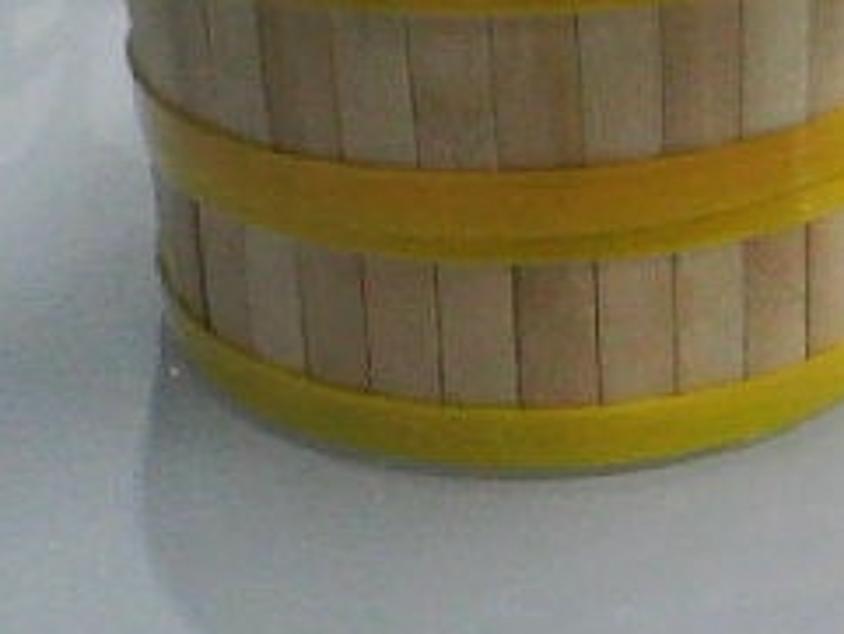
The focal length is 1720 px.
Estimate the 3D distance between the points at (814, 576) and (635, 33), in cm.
12.2
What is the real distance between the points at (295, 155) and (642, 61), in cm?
8.0
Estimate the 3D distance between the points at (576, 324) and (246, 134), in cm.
8.4
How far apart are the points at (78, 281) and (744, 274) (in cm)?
21.2
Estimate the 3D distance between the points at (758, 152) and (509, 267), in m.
0.061
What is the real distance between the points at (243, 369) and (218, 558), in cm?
5.3
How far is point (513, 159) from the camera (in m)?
0.366
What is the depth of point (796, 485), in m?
0.402
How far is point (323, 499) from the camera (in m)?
0.398
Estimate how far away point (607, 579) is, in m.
0.373
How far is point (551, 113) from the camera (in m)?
0.363
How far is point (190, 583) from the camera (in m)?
0.370
